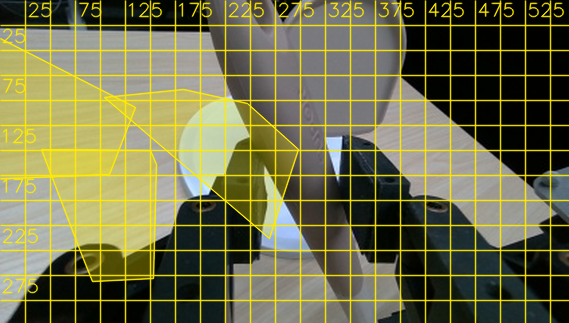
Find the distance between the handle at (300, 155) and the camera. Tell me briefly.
Roughly 94 millimetres.
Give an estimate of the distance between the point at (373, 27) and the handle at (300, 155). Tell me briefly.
Somewhere around 127 millimetres.
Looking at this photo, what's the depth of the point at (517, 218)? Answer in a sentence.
The depth is 380 millimetres.
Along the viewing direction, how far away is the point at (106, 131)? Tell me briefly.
274 millimetres, roughly.
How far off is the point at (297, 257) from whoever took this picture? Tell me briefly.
Roughly 244 millimetres.
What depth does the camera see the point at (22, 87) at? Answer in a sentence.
It's about 277 millimetres away.
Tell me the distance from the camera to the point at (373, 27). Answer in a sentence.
It's about 178 millimetres away.
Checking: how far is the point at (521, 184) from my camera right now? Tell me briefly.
Approximately 442 millimetres.
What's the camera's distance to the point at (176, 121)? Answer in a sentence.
I'd say 310 millimetres.
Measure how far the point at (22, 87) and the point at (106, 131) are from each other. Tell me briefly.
About 93 millimetres, straight-line.
